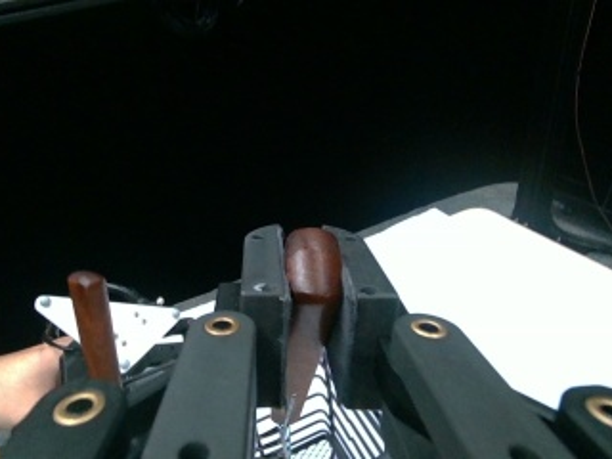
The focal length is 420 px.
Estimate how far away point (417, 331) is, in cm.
6.9
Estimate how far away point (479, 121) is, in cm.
128.5
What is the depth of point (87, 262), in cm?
101.3
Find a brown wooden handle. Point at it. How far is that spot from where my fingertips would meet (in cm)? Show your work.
Where the fingertips would meet: pixel (292, 253), depth ≈ 11.2 cm
Brown wooden handle: pixel (87, 282), depth ≈ 17.6 cm
Ahead = object depth - fingertip depth = 17.6 - 11.2 = 6.4 cm
Right of the fingertips ≈ -8.2 cm
Down from the fingertips ≈ 1.6 cm
Straight-line distance = sqrt(ahead^2 + right^2 + down^2) = sqrt(6.4^2 + (-8.2)^2 + 1.6^2) = 10.5 cm
